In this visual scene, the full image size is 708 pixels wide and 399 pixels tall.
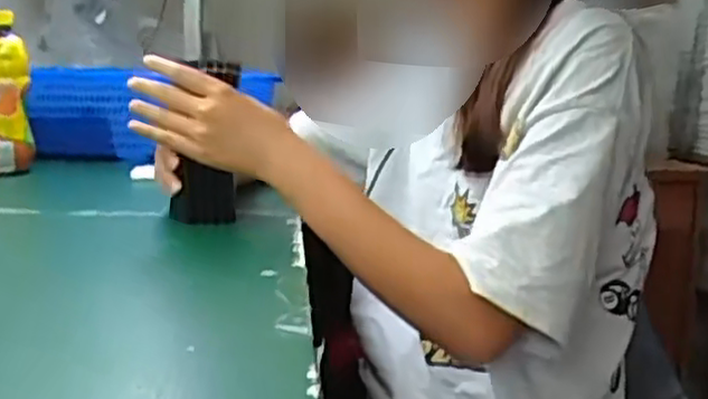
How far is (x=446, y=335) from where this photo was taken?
0.67 m

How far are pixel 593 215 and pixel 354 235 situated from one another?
21.4 centimetres

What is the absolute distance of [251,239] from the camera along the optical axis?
692 mm

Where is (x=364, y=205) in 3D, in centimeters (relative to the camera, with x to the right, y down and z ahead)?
(0.9, 0.5, 66.6)

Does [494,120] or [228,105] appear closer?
[228,105]

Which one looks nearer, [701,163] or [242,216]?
[242,216]

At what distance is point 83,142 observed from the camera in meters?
1.09

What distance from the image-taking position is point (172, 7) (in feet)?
5.04

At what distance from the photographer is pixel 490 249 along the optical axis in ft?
2.18

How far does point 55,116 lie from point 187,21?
0.55 metres

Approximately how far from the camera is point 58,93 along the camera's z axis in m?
1.07

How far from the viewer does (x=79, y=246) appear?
0.66 meters

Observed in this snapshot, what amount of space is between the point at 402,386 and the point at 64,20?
98.6cm

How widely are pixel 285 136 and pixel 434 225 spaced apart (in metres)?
0.27

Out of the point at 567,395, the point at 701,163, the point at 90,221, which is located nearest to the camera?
the point at 90,221

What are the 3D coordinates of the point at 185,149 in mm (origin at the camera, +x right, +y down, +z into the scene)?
(-148, -44, 677)

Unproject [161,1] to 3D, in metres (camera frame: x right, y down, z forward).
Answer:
(-0.380, -0.391, 1.519)

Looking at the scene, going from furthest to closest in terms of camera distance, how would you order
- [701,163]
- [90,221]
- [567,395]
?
1. [701,163]
2. [567,395]
3. [90,221]

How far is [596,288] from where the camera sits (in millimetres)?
794

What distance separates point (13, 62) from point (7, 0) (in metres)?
0.67

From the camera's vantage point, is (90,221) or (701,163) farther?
(701,163)

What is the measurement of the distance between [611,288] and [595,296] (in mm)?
18

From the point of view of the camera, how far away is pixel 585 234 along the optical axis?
0.68m
